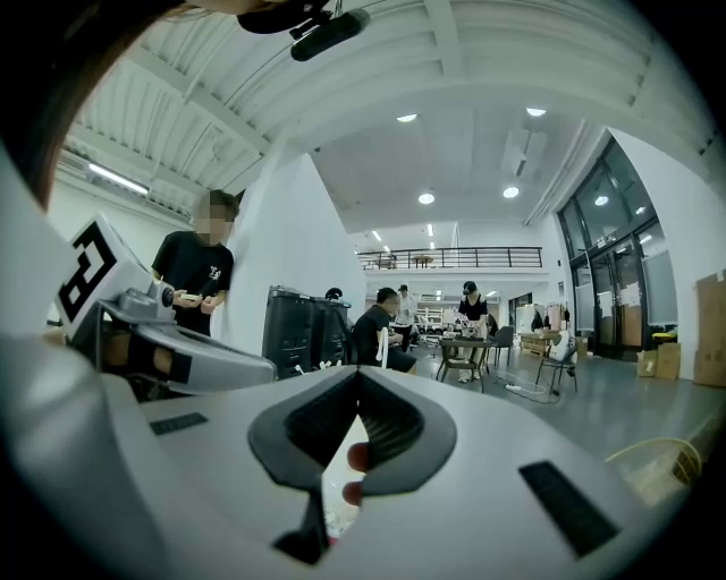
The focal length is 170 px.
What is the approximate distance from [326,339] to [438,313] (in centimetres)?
571.4

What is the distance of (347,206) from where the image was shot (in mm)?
7085

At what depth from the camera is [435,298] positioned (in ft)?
22.01

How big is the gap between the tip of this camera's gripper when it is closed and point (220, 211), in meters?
1.23

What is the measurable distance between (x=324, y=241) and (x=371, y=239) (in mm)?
5818

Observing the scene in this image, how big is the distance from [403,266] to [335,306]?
523.1 centimetres

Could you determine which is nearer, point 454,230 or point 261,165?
point 261,165

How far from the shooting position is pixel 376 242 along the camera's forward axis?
8.49 metres

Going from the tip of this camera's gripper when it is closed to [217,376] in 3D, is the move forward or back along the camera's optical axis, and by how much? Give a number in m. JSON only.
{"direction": "back", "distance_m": 0.023}

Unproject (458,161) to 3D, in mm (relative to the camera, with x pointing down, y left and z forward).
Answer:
(-3799, -2981, 4151)

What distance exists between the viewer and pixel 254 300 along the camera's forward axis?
1.08 meters

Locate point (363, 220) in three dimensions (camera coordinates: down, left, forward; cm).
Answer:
(-291.4, -9.2, 739.8)

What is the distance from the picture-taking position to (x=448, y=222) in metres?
6.11

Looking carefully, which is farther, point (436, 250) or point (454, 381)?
point (436, 250)

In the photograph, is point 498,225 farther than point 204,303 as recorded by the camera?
Yes

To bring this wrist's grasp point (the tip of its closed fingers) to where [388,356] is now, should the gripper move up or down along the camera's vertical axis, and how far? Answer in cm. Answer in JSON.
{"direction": "down", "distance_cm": 60.5}

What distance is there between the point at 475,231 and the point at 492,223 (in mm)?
767

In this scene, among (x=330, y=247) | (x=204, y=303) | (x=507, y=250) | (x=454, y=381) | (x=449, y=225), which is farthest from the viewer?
(x=449, y=225)

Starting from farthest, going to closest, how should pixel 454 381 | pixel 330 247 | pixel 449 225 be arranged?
pixel 449 225 > pixel 330 247 > pixel 454 381

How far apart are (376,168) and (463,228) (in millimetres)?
4075

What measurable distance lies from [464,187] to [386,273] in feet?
14.22

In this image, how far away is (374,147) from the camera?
14.170 feet

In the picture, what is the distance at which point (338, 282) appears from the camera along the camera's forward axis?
3227 mm

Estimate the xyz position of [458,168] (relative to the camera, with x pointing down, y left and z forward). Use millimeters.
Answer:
(-3732, -3099, 4394)

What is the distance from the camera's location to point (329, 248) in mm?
2961

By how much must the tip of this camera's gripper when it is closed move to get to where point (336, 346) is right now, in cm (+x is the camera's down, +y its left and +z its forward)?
(79.0, 34.0, 216.6)

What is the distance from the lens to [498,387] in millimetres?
1696
